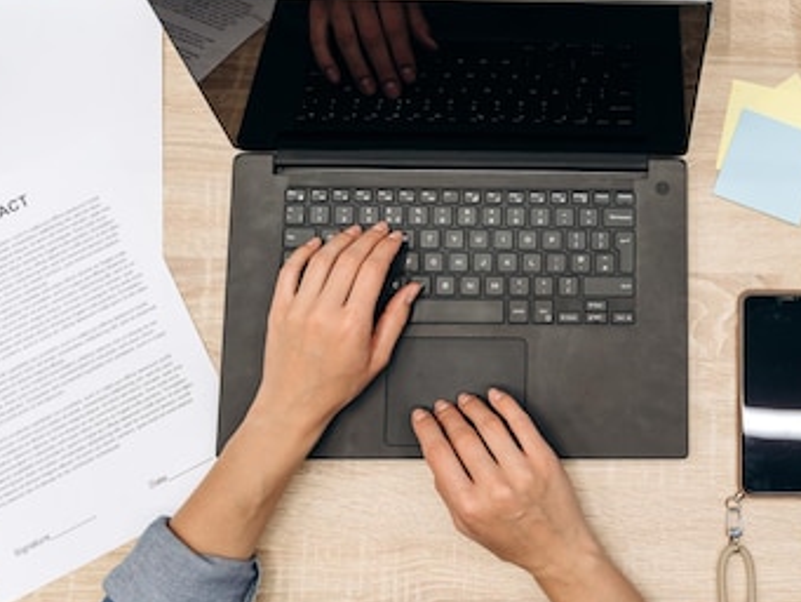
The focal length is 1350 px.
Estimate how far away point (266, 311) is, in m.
1.024
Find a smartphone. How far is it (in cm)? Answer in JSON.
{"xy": [788, 393], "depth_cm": 100.9}
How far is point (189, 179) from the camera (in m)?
1.037
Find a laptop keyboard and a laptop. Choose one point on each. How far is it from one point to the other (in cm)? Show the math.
Laptop keyboard: pixel (489, 250), depth ~ 101.5 cm
Laptop: pixel (473, 201), depth ~ 101.5 cm
Offset across the image ~ 3.9 cm
Depth offset = 101.5 - 101.5 = 0.0 cm
Straight-line distance = sqrt(offset across the image**2 + depth offset**2) = sqrt(3.9**2 + 0.0**2) = 3.9 cm
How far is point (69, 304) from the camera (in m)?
1.029
